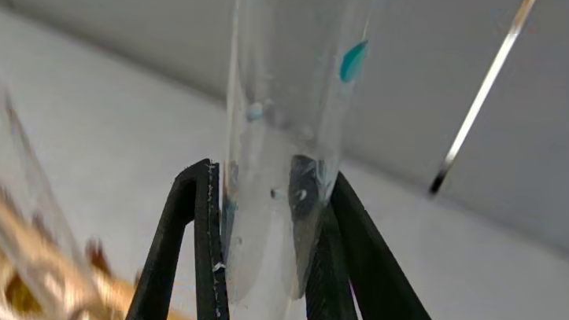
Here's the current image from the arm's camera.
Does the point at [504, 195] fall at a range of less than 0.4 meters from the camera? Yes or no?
Yes
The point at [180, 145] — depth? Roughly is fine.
I'd estimate 36 centimeters.
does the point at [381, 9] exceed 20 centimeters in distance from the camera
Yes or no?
Yes
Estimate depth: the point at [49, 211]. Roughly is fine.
31 centimeters from the camera.
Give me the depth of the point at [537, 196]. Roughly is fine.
About 30 centimeters.
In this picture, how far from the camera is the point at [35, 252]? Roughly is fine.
That's 20 centimeters.
